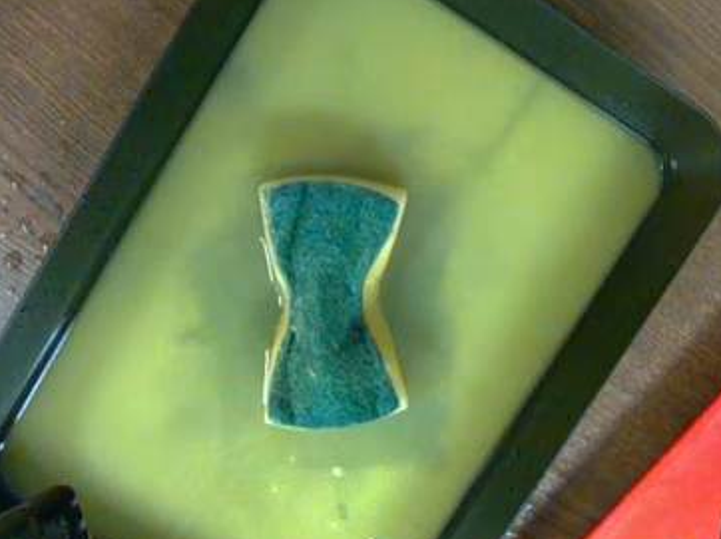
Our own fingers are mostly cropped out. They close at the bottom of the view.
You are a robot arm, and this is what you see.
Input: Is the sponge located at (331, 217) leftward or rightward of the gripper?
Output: Left
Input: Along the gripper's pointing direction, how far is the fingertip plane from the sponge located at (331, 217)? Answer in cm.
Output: 14.7 centimeters
